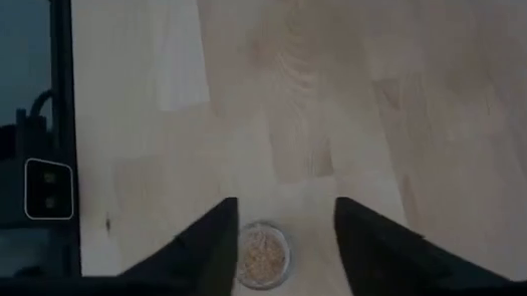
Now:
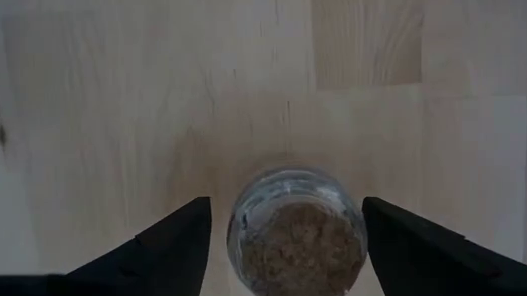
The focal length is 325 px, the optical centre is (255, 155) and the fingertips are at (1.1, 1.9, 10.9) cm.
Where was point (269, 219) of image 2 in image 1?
[249, 242]
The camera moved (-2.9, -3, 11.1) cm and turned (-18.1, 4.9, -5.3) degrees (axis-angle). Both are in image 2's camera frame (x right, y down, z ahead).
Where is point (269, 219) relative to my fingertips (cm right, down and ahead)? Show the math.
Match in image 1: (249, 242)
Lens distortion: small
With the camera's turn undone = (249, 242) rotated by (18.1, -4.9, 5.3) degrees = (218, 135)
Shift in y = 135 - 219 = -84 px
Pixels from centre = 135 - 155 = -20 px
Depth = (focal length × move down - pixels from centre × move ahead) / shift = (325 × (-3) - (-20) × 11.1) / (-84) = (-975 - (-222)) / (-84) = -753 / (-84) = 9.0 cm
Right of the camera = (x - centre x) × depth / focal length = (269 - 255) × 9.0 / 325 = 0.4 cm
Down from the camera = (y - centre y) × depth / focal length = (219 - 155) × 9.0 / 325 = 1.8 cm
Offset = (right, down, depth) - fingertips = (0.4, 1.8, 9.0) - (1.1, 1.9, 10.9) = (-0.7, -0.1, -1.9) cm
Between the fingers? yes
